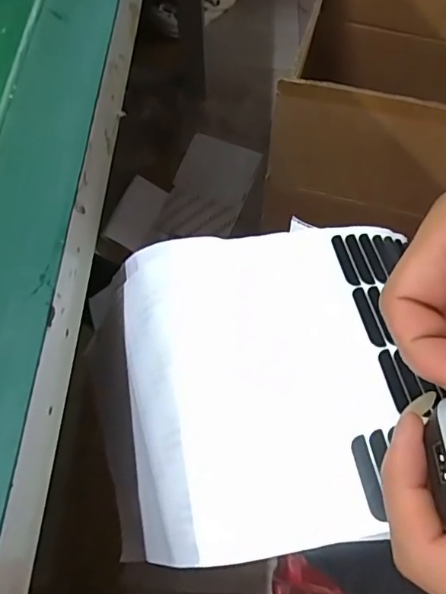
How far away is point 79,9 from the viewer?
33.9cm

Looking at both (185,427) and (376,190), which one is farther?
(376,190)

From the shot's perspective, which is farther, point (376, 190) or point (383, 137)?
point (376, 190)

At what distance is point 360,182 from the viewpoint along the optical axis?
63.2 centimetres

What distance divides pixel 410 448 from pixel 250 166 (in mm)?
1086

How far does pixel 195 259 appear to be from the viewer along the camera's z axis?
0.30 meters

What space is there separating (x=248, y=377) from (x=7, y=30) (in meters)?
0.28

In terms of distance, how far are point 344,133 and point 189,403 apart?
417mm

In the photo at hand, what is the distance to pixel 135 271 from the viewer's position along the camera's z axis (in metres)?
0.32

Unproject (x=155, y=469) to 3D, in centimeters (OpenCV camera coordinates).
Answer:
(-3.9, 9.9, 30.2)

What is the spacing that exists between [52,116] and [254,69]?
3.536 feet

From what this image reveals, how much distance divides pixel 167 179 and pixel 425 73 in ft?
1.89

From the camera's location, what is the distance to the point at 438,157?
565 mm

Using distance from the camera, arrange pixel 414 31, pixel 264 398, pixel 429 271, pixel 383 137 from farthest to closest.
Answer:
1. pixel 414 31
2. pixel 383 137
3. pixel 264 398
4. pixel 429 271

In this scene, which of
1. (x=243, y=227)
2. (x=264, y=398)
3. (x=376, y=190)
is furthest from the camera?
(x=243, y=227)

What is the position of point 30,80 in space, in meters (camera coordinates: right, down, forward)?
(-0.120, -0.136, 0.309)

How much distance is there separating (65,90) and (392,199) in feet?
1.51

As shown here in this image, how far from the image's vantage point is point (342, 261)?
0.30 meters

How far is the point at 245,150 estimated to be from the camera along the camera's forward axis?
1.16 meters

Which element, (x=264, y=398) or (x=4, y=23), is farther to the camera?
(x=4, y=23)

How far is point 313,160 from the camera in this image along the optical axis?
62.5 cm

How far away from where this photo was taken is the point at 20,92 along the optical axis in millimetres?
306

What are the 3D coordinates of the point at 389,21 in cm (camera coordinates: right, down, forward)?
(27.1, -44.9, 78.0)
